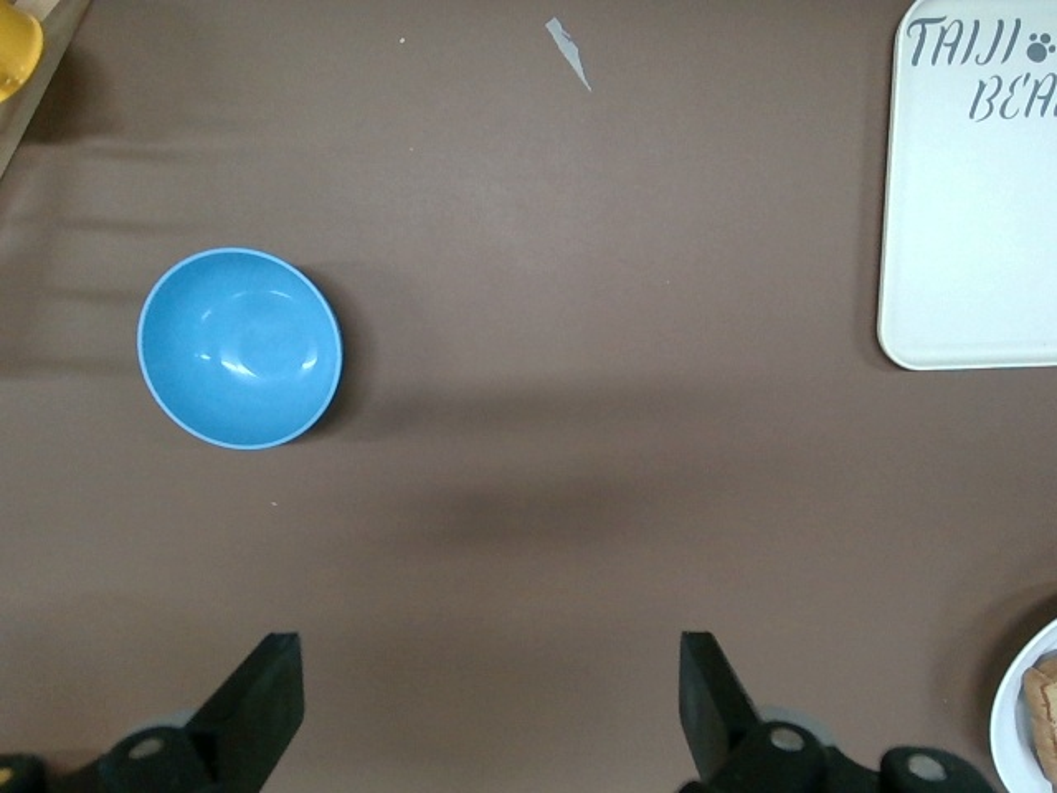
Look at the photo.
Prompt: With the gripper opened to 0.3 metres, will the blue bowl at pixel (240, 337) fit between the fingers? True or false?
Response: true

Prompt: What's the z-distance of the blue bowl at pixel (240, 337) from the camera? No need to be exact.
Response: 46 centimetres

